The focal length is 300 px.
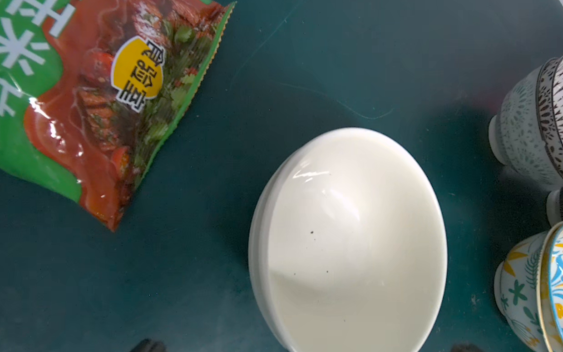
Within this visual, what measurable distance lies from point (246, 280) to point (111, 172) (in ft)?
0.287

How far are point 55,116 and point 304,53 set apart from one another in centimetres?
14.8

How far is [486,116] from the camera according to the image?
290 mm

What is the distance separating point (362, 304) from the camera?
174 mm

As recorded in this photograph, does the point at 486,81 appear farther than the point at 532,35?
No

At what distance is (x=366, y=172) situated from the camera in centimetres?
18.4

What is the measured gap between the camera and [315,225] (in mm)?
192

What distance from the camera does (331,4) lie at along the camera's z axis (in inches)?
9.16

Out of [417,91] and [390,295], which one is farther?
[417,91]

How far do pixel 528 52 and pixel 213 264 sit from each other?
1.346 ft

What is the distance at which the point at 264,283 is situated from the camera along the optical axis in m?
0.124

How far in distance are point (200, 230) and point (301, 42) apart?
0.137m

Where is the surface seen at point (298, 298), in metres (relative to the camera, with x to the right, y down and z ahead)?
(0.010, 0.066, 0.171)

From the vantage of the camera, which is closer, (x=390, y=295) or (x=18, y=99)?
(x=18, y=99)

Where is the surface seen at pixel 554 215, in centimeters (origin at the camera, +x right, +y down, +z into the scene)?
(30.0, 4.1, 30.6)

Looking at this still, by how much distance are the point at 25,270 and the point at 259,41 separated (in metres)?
0.167

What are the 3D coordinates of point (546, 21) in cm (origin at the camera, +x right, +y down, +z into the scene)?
(33.8, -18.4, 36.5)

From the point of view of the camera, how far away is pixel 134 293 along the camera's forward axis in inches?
6.14

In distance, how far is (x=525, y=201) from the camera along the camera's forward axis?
298 mm

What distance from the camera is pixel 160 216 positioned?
16.6 centimetres

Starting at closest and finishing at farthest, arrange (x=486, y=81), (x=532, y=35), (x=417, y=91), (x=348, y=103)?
1. (x=348, y=103)
2. (x=417, y=91)
3. (x=486, y=81)
4. (x=532, y=35)

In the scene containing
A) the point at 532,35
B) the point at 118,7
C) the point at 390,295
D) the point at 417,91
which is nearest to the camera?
the point at 118,7

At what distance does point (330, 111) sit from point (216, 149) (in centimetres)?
8.6
